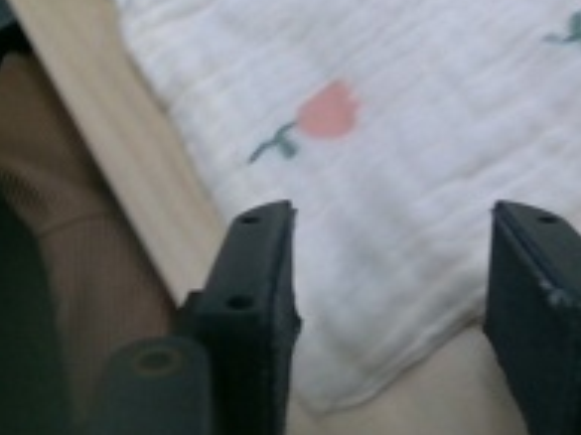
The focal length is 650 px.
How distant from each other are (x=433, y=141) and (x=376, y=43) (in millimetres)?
32

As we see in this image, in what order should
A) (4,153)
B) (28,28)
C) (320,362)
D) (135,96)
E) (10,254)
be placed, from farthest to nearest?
(4,153)
(10,254)
(28,28)
(135,96)
(320,362)

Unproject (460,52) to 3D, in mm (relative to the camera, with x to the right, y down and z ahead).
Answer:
(39, -38, 146)

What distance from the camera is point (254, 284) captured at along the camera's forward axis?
7.7cm

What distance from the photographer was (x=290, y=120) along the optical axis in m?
0.151

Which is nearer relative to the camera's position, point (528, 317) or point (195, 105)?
point (528, 317)

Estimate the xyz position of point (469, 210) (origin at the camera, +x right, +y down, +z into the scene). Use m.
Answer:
(0.036, -0.002, 0.129)

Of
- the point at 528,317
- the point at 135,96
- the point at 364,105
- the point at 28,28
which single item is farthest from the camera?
the point at 28,28

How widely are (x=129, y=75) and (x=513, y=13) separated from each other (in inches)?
3.86

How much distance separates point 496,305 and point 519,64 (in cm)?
7.1

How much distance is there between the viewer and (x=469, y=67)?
143 millimetres

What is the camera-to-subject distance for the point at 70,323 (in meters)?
0.223

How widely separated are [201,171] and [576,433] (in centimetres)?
10.5

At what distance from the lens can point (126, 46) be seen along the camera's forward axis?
0.178 meters

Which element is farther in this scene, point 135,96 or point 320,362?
point 135,96

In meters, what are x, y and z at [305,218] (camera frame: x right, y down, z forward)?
(0.003, 0.000, 0.139)

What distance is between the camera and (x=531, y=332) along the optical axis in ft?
0.250

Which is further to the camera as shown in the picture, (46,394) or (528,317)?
(46,394)

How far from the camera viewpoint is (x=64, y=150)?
0.277m

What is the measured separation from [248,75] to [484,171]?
0.209 ft

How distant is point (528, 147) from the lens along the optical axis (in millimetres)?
131

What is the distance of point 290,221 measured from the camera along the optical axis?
0.320 feet
